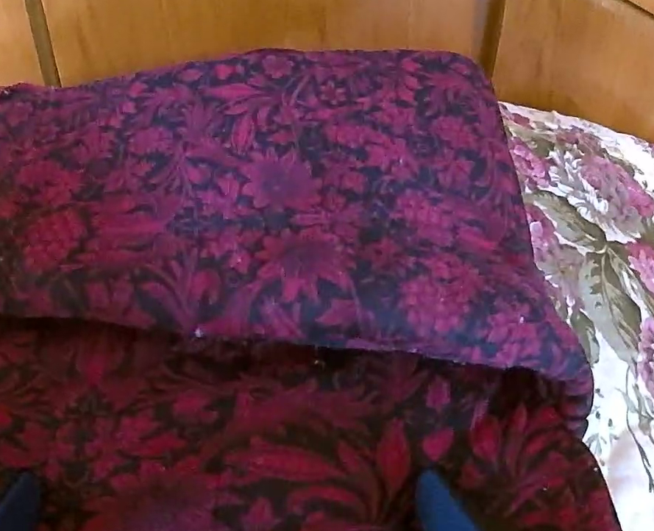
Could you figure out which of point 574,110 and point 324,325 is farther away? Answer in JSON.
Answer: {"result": "point 574,110"}
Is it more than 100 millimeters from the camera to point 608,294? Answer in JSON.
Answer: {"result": true}
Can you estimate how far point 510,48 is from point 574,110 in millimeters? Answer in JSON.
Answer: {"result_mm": 109}
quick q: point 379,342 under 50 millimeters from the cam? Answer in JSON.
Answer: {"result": false}
